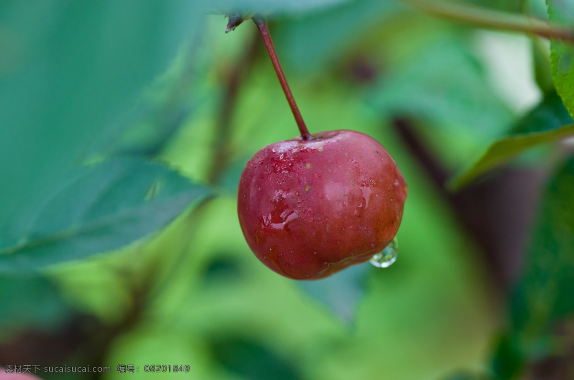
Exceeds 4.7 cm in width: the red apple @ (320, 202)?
No.

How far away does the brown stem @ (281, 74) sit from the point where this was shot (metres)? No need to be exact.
0.11 m.

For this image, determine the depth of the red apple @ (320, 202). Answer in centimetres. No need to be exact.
11 cm.

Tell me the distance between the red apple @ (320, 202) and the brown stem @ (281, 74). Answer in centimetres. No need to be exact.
2 cm.

